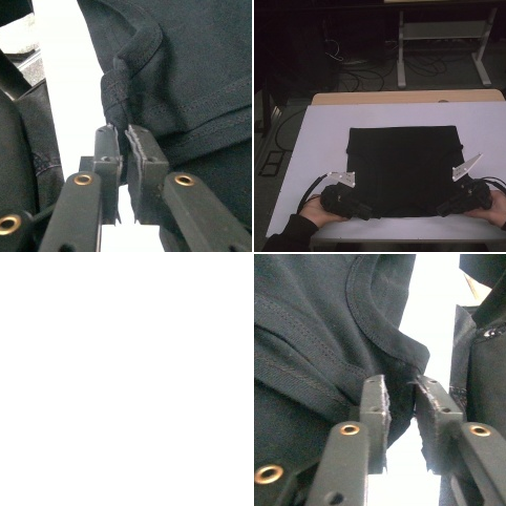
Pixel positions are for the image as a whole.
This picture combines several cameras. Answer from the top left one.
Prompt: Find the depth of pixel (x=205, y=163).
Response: around 10.0 centimeters

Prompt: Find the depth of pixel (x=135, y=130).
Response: around 10.3 centimeters

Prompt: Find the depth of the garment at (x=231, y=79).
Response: around 12.9 centimeters

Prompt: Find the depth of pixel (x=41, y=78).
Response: around 109.0 centimeters

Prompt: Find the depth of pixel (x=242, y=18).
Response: around 13.9 centimeters

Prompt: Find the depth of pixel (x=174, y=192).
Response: around 6.6 centimeters

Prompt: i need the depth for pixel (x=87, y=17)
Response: around 19.0 centimeters

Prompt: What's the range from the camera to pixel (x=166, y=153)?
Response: around 11.0 centimeters

